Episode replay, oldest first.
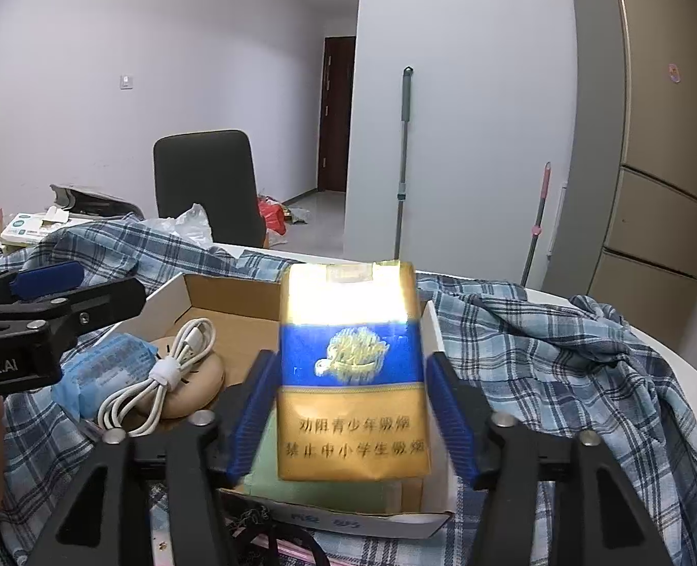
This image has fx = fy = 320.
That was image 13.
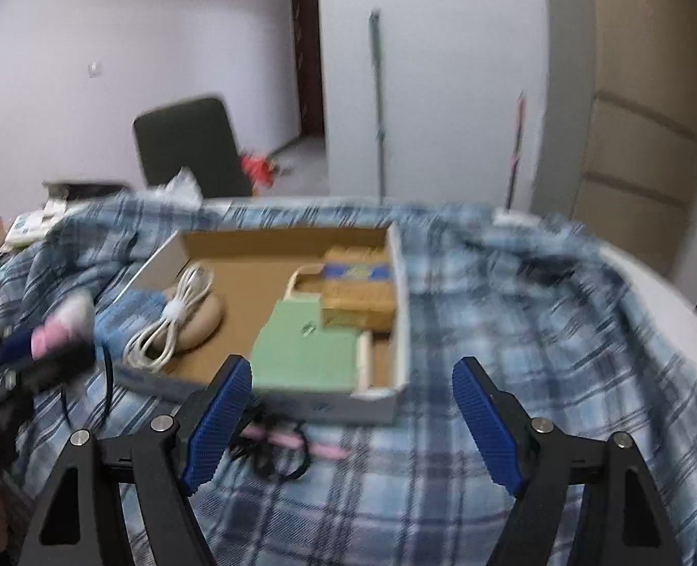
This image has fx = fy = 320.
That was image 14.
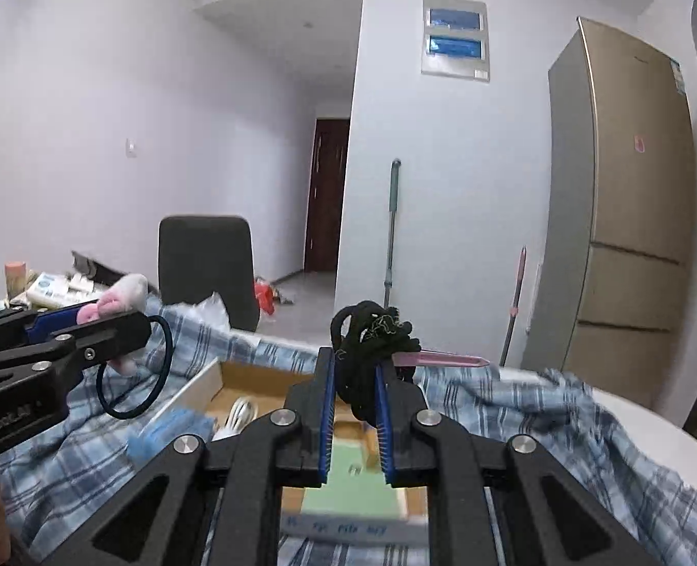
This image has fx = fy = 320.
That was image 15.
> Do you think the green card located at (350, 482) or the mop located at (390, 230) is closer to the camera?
the green card
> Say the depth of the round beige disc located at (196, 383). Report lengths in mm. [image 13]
190 mm
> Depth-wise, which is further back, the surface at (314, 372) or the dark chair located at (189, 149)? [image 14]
the dark chair located at (189, 149)
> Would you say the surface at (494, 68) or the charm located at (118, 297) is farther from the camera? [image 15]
the surface at (494, 68)
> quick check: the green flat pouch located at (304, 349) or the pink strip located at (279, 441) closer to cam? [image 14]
the pink strip
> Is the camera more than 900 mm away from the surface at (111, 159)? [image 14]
yep
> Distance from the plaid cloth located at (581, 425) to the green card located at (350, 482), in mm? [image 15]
240 mm
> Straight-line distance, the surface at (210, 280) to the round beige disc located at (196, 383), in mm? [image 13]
120 mm
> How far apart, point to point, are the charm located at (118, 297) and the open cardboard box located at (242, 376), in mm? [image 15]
252 mm
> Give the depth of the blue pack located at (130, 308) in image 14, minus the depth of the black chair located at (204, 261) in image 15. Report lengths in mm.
-833 mm
